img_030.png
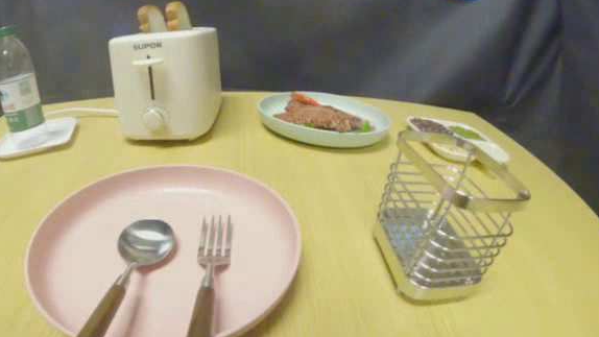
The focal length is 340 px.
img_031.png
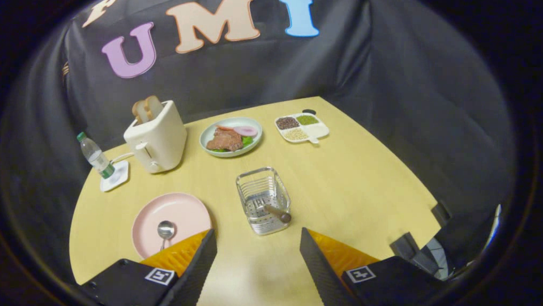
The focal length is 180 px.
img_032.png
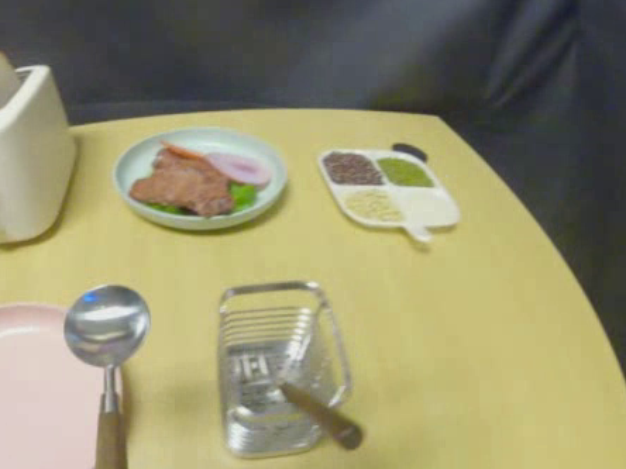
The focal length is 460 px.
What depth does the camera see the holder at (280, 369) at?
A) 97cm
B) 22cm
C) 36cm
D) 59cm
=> C
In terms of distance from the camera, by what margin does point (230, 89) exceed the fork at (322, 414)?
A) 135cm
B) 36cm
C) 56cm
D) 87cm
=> C
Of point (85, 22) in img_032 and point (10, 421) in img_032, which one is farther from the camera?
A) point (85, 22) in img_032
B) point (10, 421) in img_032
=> A
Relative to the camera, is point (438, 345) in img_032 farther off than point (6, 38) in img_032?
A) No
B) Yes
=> A
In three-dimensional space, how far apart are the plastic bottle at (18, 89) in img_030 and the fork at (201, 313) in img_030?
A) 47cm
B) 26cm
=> A
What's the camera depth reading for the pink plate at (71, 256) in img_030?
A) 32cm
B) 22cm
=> B
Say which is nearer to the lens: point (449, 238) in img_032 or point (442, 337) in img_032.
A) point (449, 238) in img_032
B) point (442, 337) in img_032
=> B
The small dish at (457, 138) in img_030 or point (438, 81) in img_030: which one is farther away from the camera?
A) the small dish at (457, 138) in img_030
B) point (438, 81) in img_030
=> B
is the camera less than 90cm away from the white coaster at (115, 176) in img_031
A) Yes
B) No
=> A
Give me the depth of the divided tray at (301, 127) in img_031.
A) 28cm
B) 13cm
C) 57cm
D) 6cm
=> C
